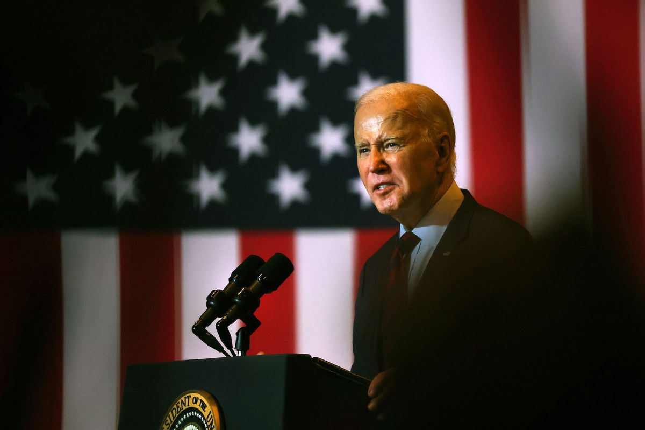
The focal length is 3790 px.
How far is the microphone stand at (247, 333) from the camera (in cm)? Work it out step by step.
Edge pixels: (255, 315), (237, 355)
Physical span across the view: about 7.6 cm
Apparent span = sqrt((255 - 237)^2 + (355 - 315)^2) = 44 px
Distance = focal length * physical span / apparent span = 3790 * 7.6 / 44 = 654.6 cm
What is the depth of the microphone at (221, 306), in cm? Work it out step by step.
Edge pixels: (256, 255), (225, 355)
Physical span across the view: about 18.4 cm
Apparent span = sqrt((256 - 225)^2 + (355 - 255)^2) = 105 px
Distance = focal length * physical span / apparent span = 3790 * 18.4 / 105 = 664.2 cm
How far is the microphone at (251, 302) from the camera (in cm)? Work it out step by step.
Edge pixels: (281, 253), (226, 349)
Physical span across the view: about 19.2 cm
Apparent span = sqrt((281 - 226)^2 + (349 - 253)^2) = 111 px
Distance = focal length * physical span / apparent span = 3790 * 19.2 / 111 = 655.6 cm
